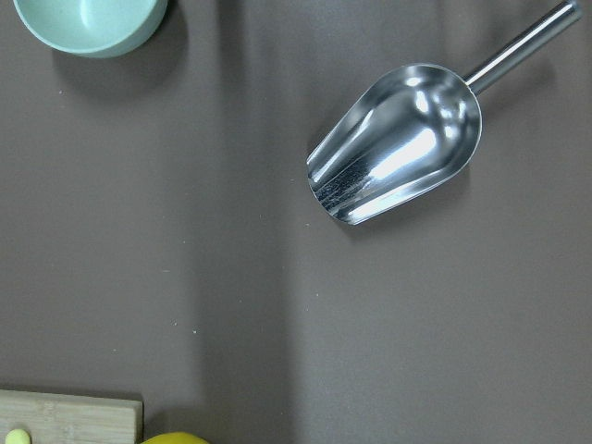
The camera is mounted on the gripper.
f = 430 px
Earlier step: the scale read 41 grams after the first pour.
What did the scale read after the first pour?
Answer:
41 grams
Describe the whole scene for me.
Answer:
A shiny metal scoop lies on a plain grey-brown surface, with its handle pointing to the upper right. Part of a pale green bowl shows at the top left. At the bottom left are the edge of a light wooden item and part of something yellow and rounded.
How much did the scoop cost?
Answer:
The photo doesn't show what the scoop cost, so I can't tell.
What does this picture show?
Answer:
It shows a few household items on a grey-brown surface, seen from above.
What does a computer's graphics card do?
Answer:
It produces the images that are shown on the screen.
What's the z-distance of the pale green bowl at pixel (88, 23) from the camera? Use millimeters. A rough figure will do. Reply in plain English.
Answer:
Maybe 403 mm.
